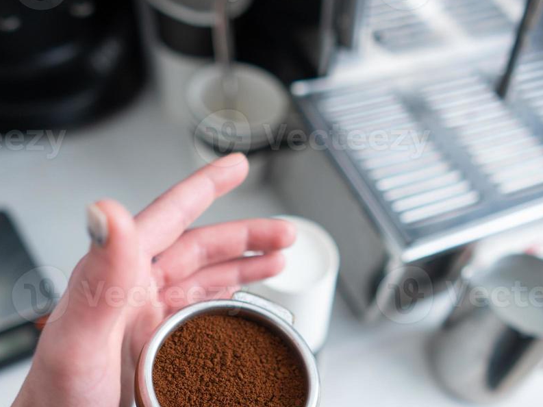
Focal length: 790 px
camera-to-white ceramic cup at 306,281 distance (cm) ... 46.7
